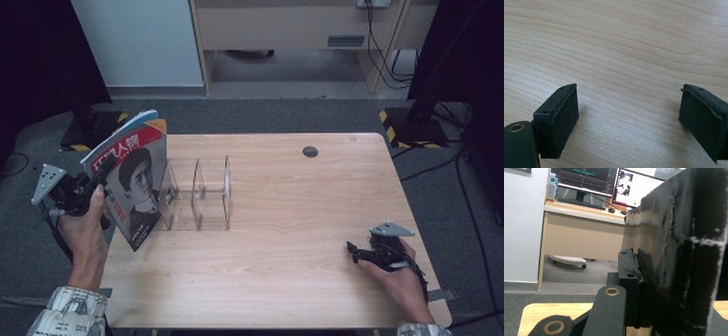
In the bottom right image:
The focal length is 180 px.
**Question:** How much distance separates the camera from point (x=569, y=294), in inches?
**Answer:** 61 inches

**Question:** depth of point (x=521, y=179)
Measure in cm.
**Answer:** 121 centimetres

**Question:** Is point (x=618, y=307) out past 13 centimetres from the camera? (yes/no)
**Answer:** no

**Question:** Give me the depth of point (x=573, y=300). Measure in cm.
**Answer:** 148 centimetres

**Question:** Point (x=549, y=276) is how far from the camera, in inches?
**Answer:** 69 inches

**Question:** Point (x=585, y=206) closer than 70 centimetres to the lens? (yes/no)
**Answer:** no

